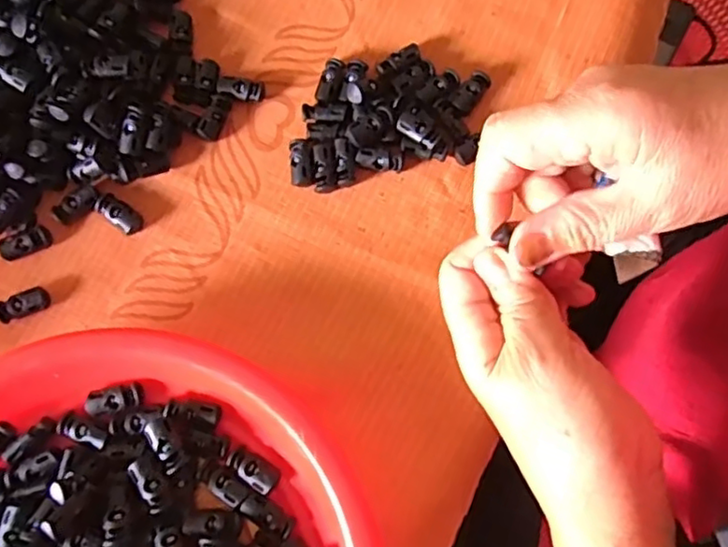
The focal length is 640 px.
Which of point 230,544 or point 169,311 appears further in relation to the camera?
point 169,311

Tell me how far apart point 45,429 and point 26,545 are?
0.178 ft

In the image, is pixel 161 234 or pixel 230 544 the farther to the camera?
pixel 161 234

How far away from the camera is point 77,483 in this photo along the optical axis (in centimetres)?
31.6

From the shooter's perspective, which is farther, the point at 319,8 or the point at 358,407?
the point at 319,8

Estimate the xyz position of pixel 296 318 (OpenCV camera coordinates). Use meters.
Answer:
(-0.038, 0.025, 0.358)

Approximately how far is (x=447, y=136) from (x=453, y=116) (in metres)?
0.012

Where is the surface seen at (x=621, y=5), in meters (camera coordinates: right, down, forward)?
(0.161, -0.167, 0.393)

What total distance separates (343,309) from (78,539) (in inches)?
6.71

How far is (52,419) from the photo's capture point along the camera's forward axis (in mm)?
334

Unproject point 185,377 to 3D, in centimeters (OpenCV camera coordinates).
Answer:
(-9.1, 5.3, 32.8)

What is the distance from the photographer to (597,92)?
0.235 meters

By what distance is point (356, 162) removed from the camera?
0.368 m

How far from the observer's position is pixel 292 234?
37.0 cm

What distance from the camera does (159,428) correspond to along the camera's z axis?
12.55 inches

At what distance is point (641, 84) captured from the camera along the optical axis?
0.766 feet

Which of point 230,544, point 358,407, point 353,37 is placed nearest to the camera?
point 230,544

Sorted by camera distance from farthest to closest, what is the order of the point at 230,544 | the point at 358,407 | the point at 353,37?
the point at 353,37 > the point at 358,407 > the point at 230,544

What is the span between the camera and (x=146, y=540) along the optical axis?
0.312m

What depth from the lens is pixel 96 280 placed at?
36.8cm

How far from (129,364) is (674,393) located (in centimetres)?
28.2

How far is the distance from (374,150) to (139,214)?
0.141m

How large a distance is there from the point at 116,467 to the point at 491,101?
0.951ft
